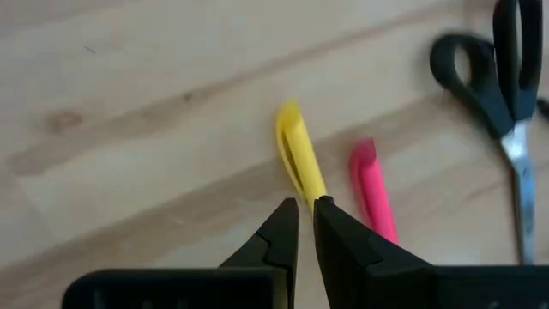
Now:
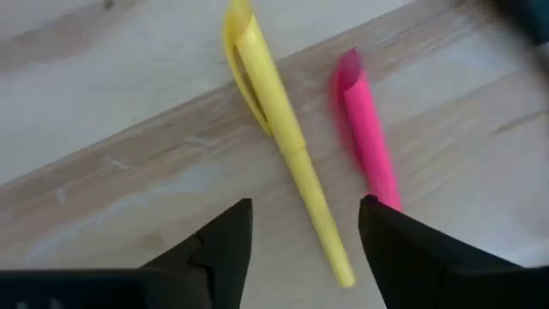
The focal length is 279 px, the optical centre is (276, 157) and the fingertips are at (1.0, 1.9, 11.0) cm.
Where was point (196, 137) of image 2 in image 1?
[244, 200]
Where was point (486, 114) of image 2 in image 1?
[461, 184]
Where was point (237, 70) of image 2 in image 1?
[283, 149]
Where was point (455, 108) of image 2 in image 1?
[438, 179]
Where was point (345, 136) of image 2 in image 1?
[359, 199]
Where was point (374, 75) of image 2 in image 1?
[382, 156]
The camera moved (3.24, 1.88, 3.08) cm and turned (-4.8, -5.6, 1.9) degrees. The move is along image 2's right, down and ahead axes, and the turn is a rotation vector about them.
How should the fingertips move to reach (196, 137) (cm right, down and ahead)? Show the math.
Same point in image 1: (244, 200)
Lens distortion: small
Corrected for the turn = (244, 200) rotated by (4.8, 5.6, -1.9) degrees = (273, 177)
Shift in x = 273 - 196 = 77 px
Pixels from centre = 273 - 276 = -3 px
Depth = (focal length * move right - pixels from centre * move ahead) / shift = (279 * 3.24 - (-3) * 3.08) / 77 = (903.96 - (-9.24)) / 77 = 913.2 / 77 = 11.9 cm
Right of the camera = (x - centre x) * depth / focal length = (196 - 276) * 11.9 / 279 = -3.4 cm
Down from the camera = (y - centre y) * depth / focal length = (137 - 157) * 11.9 / 279 = -0.9 cm
Offset = (right, down, depth) - fingertips = (-3.4, -0.9, 11.9) - (1.0, 1.9, 11.0) = (-4.4, -2.8, 0.9) cm
Between the fingers? no
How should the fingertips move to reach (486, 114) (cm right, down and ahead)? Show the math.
Same point in image 1: (461, 184)
Lens distortion: small
Corrected for the turn = (461, 184) rotated by (4.8, 5.6, -1.9) degrees = (503, 155)
Shift in y = 155 - 114 = 41 px
Pixels from centre = 155 - 157 = -2 px
Depth = (focal length * move down - pixels from centre * move ahead) / shift = (279 * 1.88 - (-2) * 3.08) / 41 = (524.52 - (-6.16)) / 41 = 530.68 / 41 = 12.9 cm
Right of the camera = (x - centre x) * depth / focal length = (486 - 276) * 12.9 / 279 = 9.7 cm
Down from the camera = (y - centre y) * depth / focal length = (114 - 157) * 12.9 / 279 = -2.0 cm
Offset = (right, down, depth) - fingertips = (9.7, -2.0, 12.9) - (1.0, 1.9, 11.0) = (8.7, -3.9, 1.9) cm
Between the fingers? no
